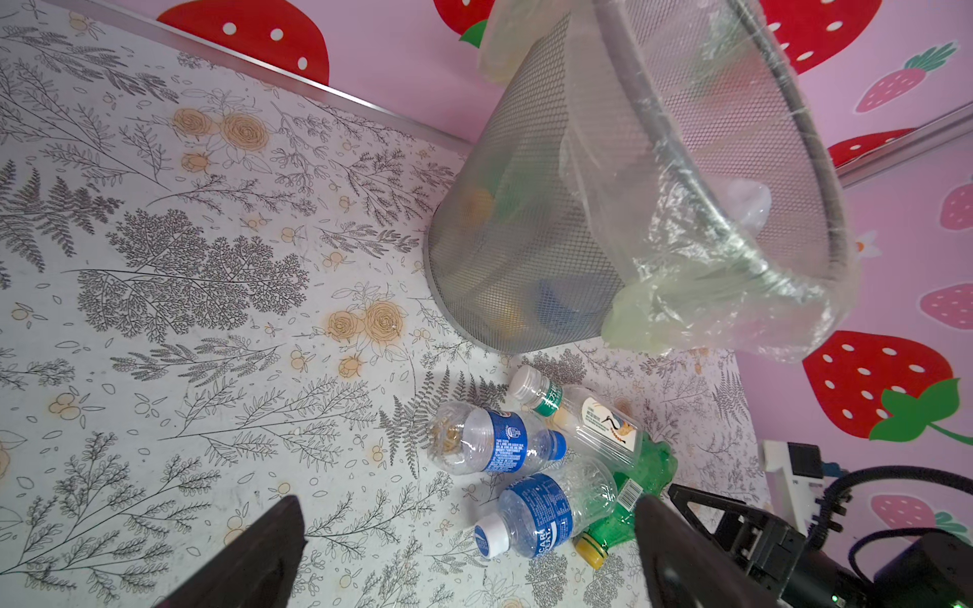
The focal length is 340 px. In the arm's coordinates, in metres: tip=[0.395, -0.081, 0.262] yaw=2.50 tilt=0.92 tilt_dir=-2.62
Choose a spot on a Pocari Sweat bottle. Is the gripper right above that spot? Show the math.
Pocari Sweat bottle: pixel (562, 499)
Going straight down, the gripper lands at: (338, 475)
Error right in the picture ≈ 0.207 m
Error up in the picture ≈ -0.024 m
Picture right, in the arm's axes = (cos(yaw), sin(yaw)) = (cos(2.50), sin(2.50)) = (-0.801, 0.598)
Picture up, in the arm's axes = (-sin(yaw), cos(yaw)) = (-0.598, -0.801)
Move = error right × picture right + error up × picture up = 0.207 × (-0.801, 0.598) + (-0.024) × (-0.598, -0.801) = (-0.151, 0.143) m
Target = tip + move = (0.395, -0.081) + (-0.151, 0.143) = (0.244, 0.062) m
Distance to move = √((-0.151)² + 0.143²) = 0.208 m
Lined up (within 0.02 m)? 0.208 ≥ 0.02, so no
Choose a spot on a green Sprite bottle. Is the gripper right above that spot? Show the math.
Green Sprite bottle: pixel (613, 530)
Going straight down, the gripper lands at: (338, 475)
Error right in the picture ≈ 0.300 m
Error up in the picture ≈ -0.061 m
Picture right, in the arm's axes = (cos(yaw), sin(yaw)) = (cos(2.50), sin(2.50)) = (-0.801, 0.598)
Picture up, in the arm's axes = (-sin(yaw), cos(yaw)) = (-0.598, -0.801)
Move = error right × picture right + error up × picture up = 0.300 × (-0.801, 0.598) + (-0.061) × (-0.598, -0.801) = (-0.204, 0.228) m
Target = tip + move = (0.395, -0.081) + (-0.204, 0.228) = (0.191, 0.147) m
Distance to move = √((-0.204)² + 0.228²) = 0.306 m
Lined up (within 0.02 m)? 0.306 ≥ 0.02, so no
